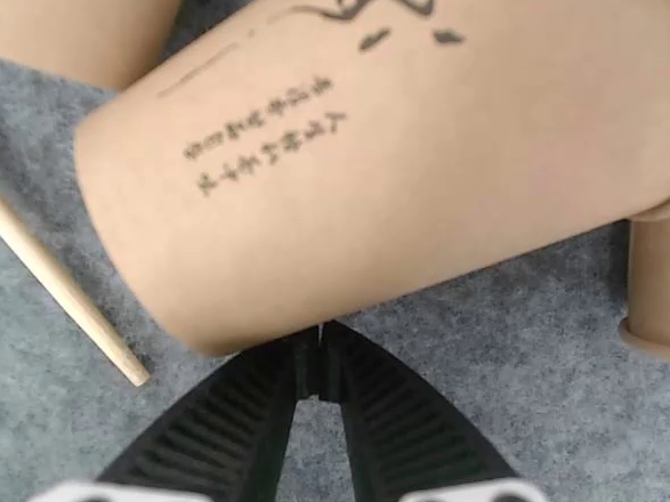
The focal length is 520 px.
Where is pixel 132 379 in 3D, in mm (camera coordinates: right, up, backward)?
(-50, -32, -130)

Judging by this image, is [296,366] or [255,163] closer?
[255,163]

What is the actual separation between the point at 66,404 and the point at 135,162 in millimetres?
79

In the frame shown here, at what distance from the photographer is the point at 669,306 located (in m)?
0.111

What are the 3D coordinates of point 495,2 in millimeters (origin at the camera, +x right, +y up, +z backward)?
(22, 34, -70)

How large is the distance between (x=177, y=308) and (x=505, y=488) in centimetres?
6.0

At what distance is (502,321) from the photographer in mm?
141

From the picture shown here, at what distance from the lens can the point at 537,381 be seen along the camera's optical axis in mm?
145

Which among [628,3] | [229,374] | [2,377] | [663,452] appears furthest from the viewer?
[663,452]

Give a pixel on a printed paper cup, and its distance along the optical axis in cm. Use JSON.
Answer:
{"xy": [404, 146], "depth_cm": 7.6}

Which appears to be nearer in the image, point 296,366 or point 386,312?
point 296,366

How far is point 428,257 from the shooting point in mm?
85

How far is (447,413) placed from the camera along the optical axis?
0.307 feet

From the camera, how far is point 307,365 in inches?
4.54

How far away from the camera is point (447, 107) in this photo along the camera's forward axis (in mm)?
74

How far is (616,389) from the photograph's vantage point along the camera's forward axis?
0.147m

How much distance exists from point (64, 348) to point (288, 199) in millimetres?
84

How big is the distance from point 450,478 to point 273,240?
0.046m
